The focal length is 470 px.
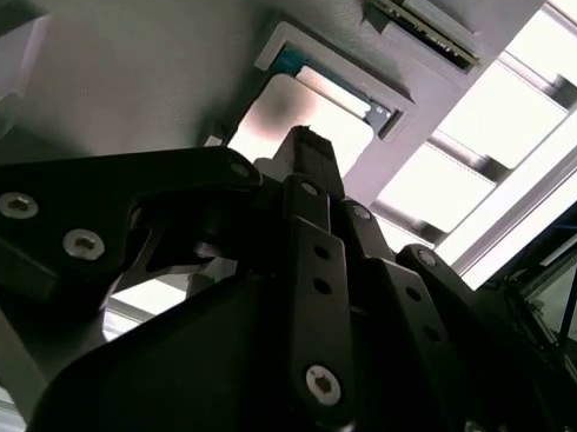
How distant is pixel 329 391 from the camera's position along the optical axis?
66 millimetres

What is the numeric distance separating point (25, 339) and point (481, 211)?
0.633 ft

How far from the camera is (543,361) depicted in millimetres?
99

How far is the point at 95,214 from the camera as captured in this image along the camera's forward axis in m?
0.08

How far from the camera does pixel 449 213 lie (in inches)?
8.40

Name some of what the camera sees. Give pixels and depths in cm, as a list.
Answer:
- grey fixture plate [127, 38]: 15.5 cm
- flat silvery square cpu [276, 126]: 16.2 cm

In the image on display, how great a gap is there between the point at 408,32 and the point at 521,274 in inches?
47.66

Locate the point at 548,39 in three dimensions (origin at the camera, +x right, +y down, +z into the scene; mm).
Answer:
(95, -64, 169)

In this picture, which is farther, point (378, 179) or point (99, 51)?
point (378, 179)

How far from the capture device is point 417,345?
8.2 centimetres

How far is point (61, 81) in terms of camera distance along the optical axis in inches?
6.44

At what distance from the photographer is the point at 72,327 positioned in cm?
7.3

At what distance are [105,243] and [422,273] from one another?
7.6 centimetres

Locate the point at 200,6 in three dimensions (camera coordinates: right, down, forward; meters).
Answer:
(-0.029, -0.070, 0.151)

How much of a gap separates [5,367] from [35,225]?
0.073ft

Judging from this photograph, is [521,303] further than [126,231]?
Yes

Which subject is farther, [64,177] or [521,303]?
[521,303]

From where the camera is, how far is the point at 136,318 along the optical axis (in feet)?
0.81
